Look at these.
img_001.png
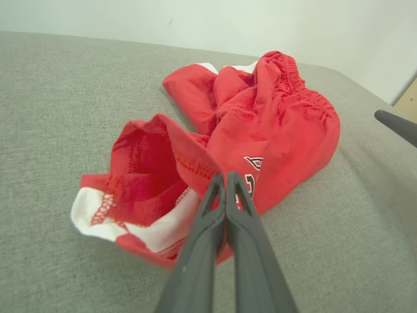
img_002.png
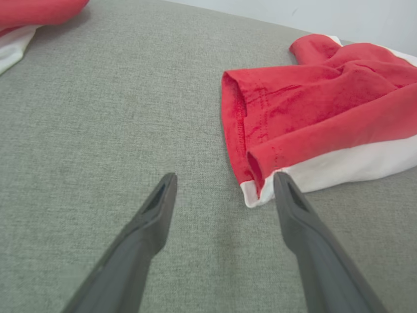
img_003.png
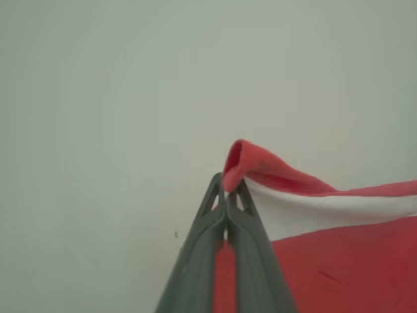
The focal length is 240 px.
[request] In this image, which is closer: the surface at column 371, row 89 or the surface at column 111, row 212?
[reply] the surface at column 111, row 212
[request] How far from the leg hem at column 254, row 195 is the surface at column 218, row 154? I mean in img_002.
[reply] 4.1 centimetres
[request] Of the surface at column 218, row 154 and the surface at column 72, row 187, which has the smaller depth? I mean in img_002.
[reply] the surface at column 72, row 187
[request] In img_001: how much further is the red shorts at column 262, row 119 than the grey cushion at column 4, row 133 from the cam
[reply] 5.4 centimetres
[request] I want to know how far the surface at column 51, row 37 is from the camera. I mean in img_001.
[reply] 34.4 centimetres
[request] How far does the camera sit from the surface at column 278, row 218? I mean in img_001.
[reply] 20.8 centimetres
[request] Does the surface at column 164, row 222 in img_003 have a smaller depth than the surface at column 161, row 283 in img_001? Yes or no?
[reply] no
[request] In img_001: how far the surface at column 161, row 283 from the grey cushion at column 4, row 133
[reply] 16.4 centimetres
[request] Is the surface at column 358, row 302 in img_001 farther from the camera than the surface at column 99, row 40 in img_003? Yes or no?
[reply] no
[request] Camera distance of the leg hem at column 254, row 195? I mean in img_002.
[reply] 15.8 centimetres
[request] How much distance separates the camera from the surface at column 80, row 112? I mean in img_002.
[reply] 18.0 centimetres
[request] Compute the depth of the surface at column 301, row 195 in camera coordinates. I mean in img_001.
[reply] 23.5 centimetres
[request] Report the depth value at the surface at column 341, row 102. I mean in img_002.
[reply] 19.9 centimetres
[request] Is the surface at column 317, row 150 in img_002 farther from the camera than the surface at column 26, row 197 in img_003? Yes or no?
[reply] no
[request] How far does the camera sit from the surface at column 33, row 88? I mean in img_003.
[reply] 24.1 centimetres
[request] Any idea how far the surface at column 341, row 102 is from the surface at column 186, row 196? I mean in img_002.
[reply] 15.2 centimetres
